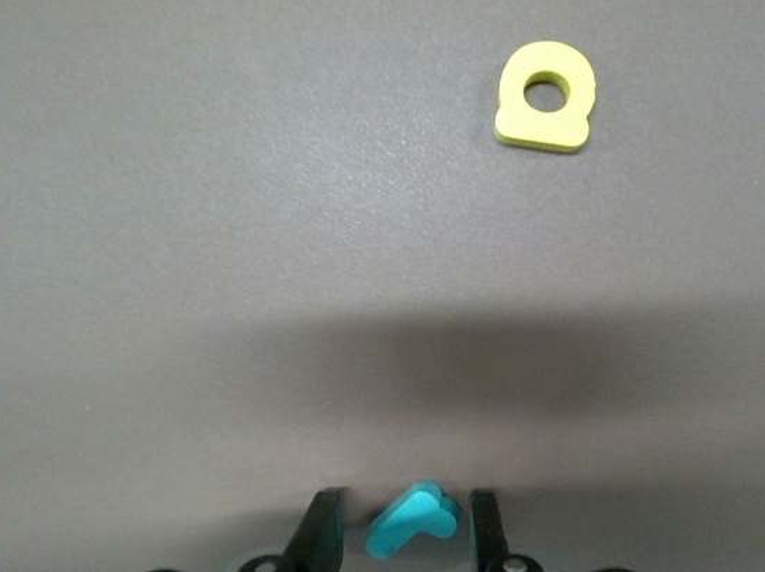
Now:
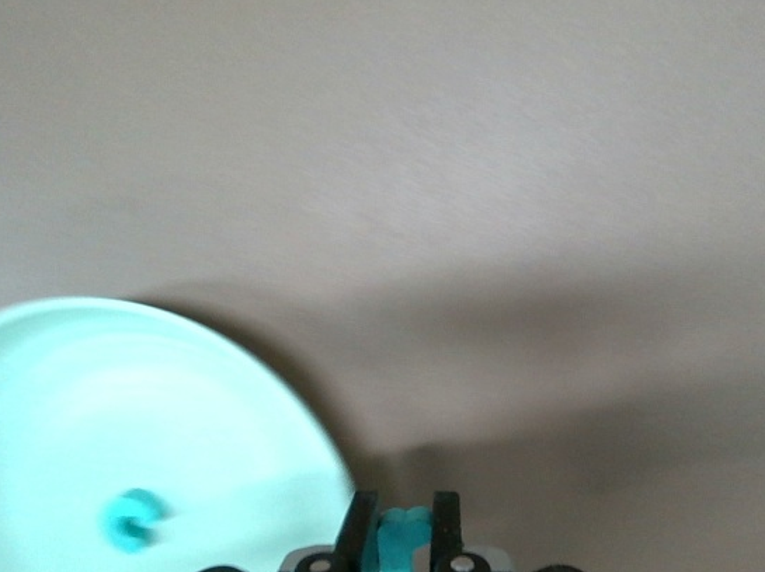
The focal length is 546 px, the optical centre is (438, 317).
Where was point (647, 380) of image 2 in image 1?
[50, 119]
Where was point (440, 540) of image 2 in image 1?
on the gripper
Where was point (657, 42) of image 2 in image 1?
out of view
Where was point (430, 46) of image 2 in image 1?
out of view
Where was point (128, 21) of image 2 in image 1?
out of view
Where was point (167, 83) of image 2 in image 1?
out of view
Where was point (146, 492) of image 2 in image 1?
out of view
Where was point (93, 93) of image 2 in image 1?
out of view
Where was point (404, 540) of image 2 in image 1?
moved
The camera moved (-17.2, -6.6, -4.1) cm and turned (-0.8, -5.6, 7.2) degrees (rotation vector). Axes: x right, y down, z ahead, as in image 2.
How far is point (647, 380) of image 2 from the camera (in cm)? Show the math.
Same point in image 1: (50, 119)
Lens distortion: small
Corrected for the turn = (50, 119) rotated by (0.8, 5.6, -7.2) degrees = (103, 167)
Parallax in x = 103 - 647 = -544 px
Pixels from centre = 103 - 438 = -335 px
Depth = (focal length * move right - pixels from centre * move ahead) / parallax = (546 * (-17.2) - (-335) * (-4.1)) / (-544) = (-9391.2 - 1373.5) / (-544) = -10764.7 / (-544) = 19.8 cm
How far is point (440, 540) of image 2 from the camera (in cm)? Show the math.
Same point in image 1: it moves with the camera, so can't triangulate
Depth by eye ~ 13.1 cm
